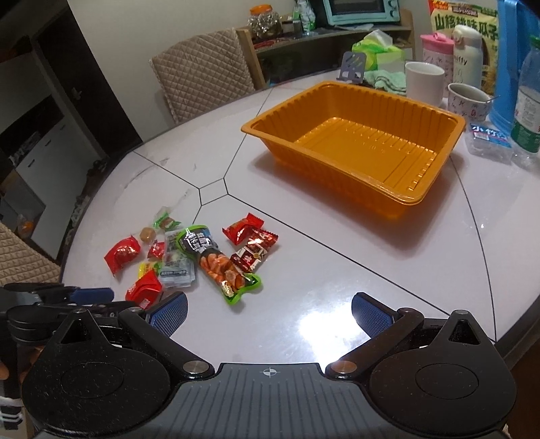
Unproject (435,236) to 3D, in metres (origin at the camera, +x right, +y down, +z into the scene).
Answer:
(0.188, 0.003, 0.243)

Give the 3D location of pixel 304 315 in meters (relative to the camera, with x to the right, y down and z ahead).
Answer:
(0.034, 0.080, 0.236)

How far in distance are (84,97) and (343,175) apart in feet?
10.633

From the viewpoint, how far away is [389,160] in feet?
1.083

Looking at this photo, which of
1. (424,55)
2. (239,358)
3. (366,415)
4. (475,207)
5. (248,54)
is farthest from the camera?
(248,54)

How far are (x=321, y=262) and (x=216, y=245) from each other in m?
0.123

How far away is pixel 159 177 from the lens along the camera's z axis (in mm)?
474

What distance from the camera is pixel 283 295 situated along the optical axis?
0.255m

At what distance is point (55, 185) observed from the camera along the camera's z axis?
176.4 centimetres

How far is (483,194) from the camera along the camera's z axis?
0.251 meters

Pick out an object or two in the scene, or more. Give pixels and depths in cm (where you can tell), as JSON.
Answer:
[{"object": "quilted chair", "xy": [202, 70], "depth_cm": 99.3}, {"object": "long green sausage packet", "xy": [219, 263], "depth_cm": 26.0}, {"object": "patterned cup", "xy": [469, 101]}, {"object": "pink tumbler", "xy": [435, 50], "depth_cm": 34.3}, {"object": "water bottle", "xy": [526, 101]}, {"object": "white mug", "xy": [423, 82], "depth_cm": 34.7}]

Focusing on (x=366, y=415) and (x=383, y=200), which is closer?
(x=366, y=415)

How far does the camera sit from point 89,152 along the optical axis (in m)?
2.449

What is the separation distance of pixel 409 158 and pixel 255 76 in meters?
0.963

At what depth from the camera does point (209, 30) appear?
100.6 centimetres

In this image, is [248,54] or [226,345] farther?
[248,54]

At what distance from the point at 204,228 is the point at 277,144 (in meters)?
0.141

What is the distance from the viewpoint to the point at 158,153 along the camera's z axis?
1.811ft
